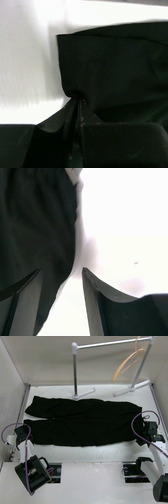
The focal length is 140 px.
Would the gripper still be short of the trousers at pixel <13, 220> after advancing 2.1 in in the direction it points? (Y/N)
Y.
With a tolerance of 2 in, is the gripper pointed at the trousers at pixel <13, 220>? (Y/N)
N.
